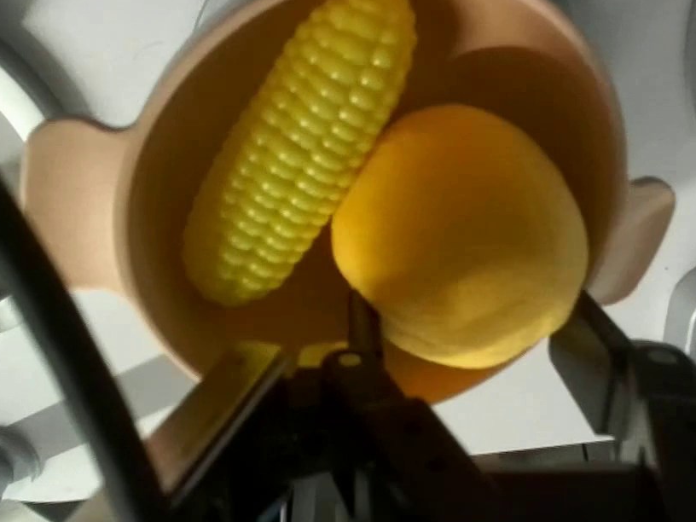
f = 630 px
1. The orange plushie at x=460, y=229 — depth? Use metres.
Approx. 0.134 metres
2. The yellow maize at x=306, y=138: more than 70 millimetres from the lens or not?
Yes
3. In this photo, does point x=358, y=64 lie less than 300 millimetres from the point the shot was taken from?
Yes
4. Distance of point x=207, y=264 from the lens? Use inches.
Approx. 6.8 inches
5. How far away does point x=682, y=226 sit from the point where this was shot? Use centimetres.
Approx. 23.5 centimetres
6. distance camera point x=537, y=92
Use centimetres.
Approx. 14.9 centimetres
